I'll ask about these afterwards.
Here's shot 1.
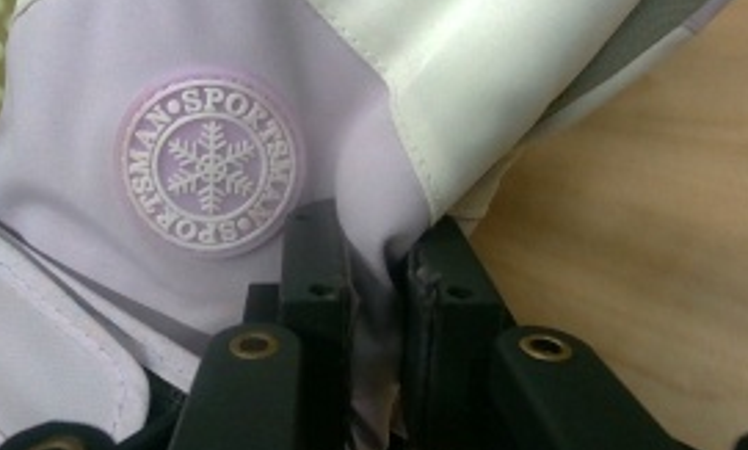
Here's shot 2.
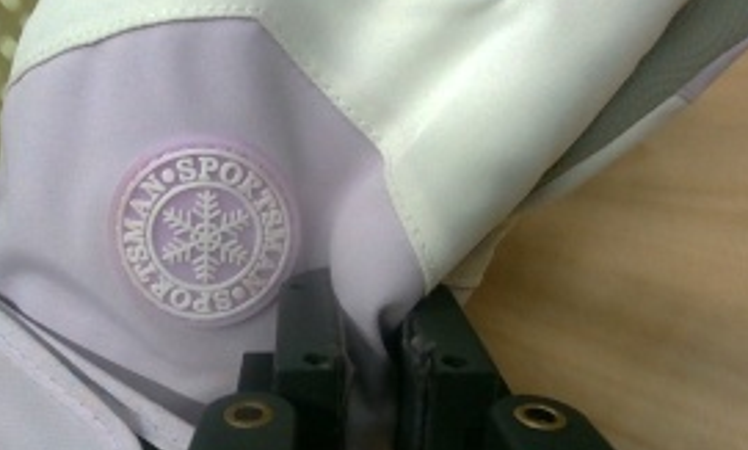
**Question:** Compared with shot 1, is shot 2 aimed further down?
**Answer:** no

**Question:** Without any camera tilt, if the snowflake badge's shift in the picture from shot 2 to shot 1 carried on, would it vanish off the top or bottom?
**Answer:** top

